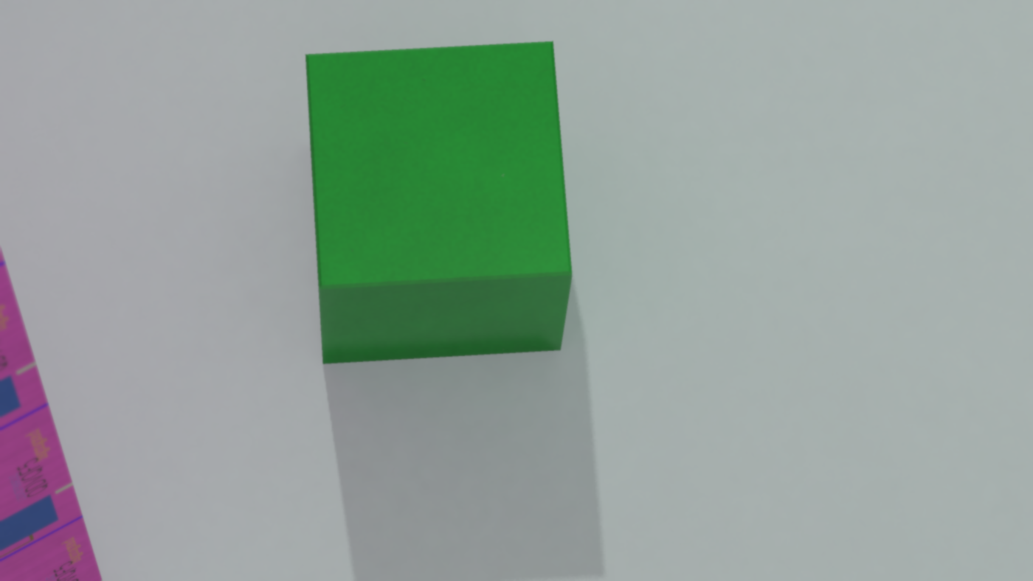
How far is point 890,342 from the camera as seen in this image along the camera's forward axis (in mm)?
621

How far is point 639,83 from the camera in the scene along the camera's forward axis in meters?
0.634

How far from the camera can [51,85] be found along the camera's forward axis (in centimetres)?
63.0

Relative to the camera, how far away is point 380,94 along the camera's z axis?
588mm

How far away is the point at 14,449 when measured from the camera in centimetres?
48.7

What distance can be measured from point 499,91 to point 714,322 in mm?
62

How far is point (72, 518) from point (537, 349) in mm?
113

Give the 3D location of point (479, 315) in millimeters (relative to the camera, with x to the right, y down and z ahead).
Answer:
(-6, 4, 596)

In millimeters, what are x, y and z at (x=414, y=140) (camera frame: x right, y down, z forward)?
(-17, -25, 585)

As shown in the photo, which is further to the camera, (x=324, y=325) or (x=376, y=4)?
(x=376, y=4)

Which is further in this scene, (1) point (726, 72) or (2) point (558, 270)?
(1) point (726, 72)

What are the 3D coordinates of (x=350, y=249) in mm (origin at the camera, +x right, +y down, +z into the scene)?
(-27, -7, 579)

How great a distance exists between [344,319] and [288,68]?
61 millimetres

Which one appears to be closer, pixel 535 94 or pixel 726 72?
pixel 535 94

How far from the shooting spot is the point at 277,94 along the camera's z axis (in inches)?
24.86

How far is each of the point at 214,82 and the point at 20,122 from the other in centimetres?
3.5

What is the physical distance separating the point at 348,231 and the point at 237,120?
0.190ft

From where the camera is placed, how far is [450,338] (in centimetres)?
60.7

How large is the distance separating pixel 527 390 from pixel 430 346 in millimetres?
19

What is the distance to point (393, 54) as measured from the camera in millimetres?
590

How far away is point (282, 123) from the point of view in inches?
24.79
